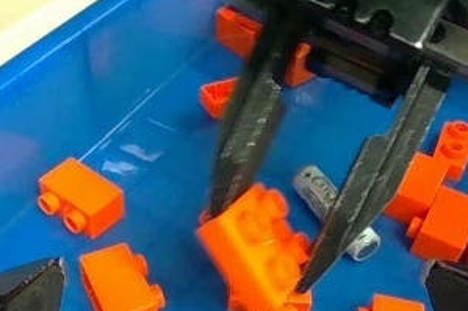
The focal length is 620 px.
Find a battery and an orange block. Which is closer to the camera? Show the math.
Battery: at (313, 185), depth ~ 25.6 cm
Orange block: at (126, 302), depth ~ 21.5 cm
Comparison: 21.5 < 25.6
Closer to the camera: orange block
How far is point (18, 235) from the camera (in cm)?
24.8
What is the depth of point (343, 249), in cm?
18.4
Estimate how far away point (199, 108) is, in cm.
30.6
